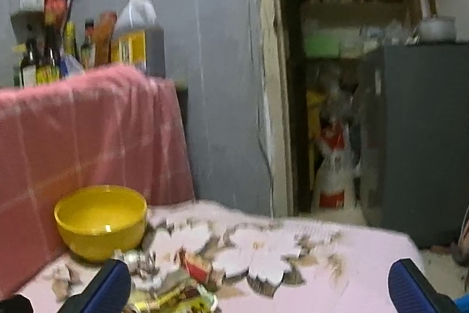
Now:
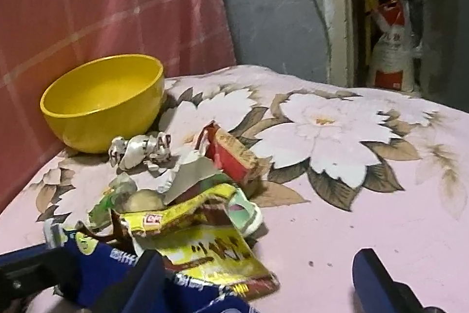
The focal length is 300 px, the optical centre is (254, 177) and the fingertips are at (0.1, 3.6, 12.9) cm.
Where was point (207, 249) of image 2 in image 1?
out of view
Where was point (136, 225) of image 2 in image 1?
[142, 306]
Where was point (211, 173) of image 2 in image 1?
[185, 276]
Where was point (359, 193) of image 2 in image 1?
[278, 287]
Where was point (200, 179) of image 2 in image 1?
[179, 280]
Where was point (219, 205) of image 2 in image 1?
[195, 290]
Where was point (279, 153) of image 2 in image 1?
[229, 266]
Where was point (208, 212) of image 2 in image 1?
[186, 292]
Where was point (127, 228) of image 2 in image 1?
[137, 311]
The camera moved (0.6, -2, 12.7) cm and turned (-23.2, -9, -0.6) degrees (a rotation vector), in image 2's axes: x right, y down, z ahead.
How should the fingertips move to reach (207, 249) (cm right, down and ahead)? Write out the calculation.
In image 1: out of view, so can't triangulate
Depth by eye ≈ 14.5 cm
Right of the camera = (x - centre x) * depth / focal length = (207 - 254) * 14.5 / 300 = -2.3 cm
Down from the camera = (y - centre y) * depth / focal length = (249 - 177) * 14.5 / 300 = 3.5 cm
Offset = (right, down, depth) - fingertips = (-2.3, 3.5, 14.5) - (0.1, 3.6, 12.9) = (-2.4, -0.1, 1.6) cm
Between the fingers? no
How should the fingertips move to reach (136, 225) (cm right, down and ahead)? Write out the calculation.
In image 1: (142, 306)
Lens distortion: too large to triangulate
Depth by eye ≈ 15.0 cm
Right of the camera ≈ -6.3 cm
Down from the camera ≈ 2.5 cm
Offset = (right, down, depth) - fingertips = (-6.3, 2.5, 15.0) - (0.1, 3.6, 12.9) = (-6.4, -1.1, 2.1) cm
Between the fingers? no
